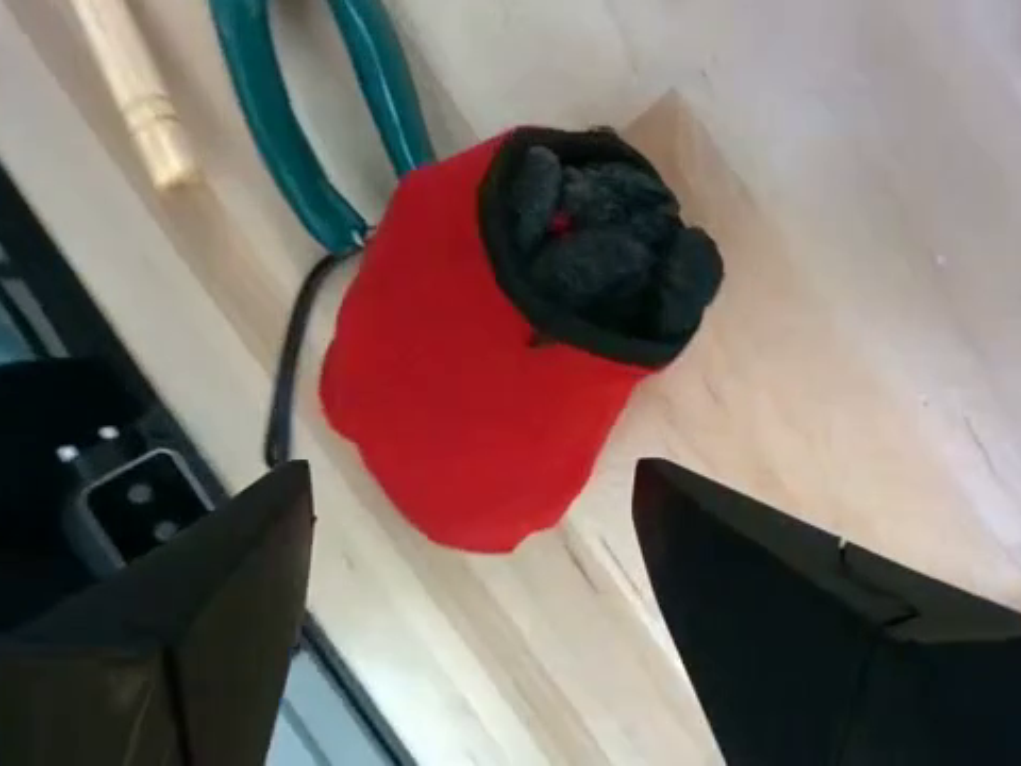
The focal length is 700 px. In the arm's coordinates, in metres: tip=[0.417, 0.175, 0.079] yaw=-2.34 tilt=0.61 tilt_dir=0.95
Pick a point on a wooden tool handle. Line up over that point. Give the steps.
Wooden tool handle: at (141, 96)
Going straight down, the gripper lands at: (658, 338)
Gap right in the image ≈ -0.156 m
Gap up in the image ≈ 0.051 m
Image right, in the arm's axes = (cos(yaw), sin(yaw)) = (cos(-2.34), sin(-2.34)) = (-0.696, -0.718)
Image up, in the arm's axes = (-sin(yaw), cos(yaw)) = (0.718, -0.696)
Move = gap right × image right + gap up × image up = -0.156 × (-0.696, -0.718) + 0.051 × (0.718, -0.696) = (0.145, 0.077) m
New position = tip + move = (0.417, 0.175) + (0.145, 0.077) = (0.562, 0.252) m
Distance to move = √(0.145² + 0.077²) = 0.164 m
Lined up already (within 0.02 m)? 0.164 ≥ 0.02, so no
